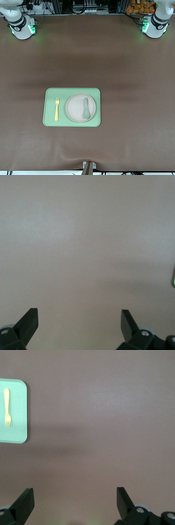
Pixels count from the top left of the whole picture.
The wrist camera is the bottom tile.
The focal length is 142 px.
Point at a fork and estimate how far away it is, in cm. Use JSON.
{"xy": [6, 408], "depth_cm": 59.7}
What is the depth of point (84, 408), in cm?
59.6
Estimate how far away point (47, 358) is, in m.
0.56
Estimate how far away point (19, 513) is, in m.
0.12
